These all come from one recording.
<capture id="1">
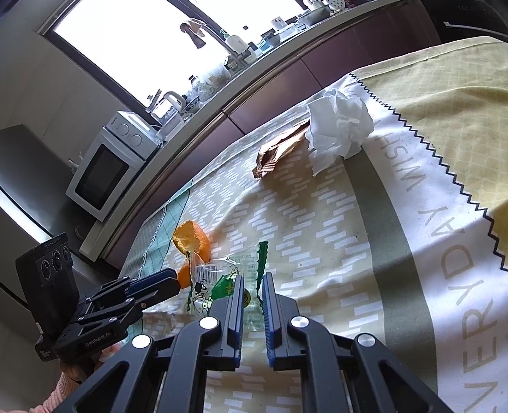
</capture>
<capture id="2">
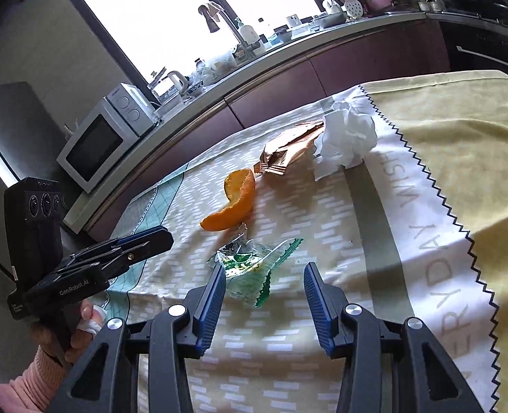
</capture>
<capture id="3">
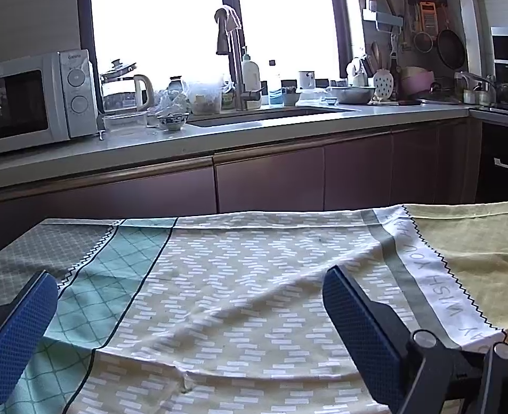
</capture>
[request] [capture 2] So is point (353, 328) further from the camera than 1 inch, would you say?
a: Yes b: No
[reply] a
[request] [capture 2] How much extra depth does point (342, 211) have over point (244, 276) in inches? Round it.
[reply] 1 inch
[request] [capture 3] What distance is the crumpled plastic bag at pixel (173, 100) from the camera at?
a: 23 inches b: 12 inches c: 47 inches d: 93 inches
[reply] c
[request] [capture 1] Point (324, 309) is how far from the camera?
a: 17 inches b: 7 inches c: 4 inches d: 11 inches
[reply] c
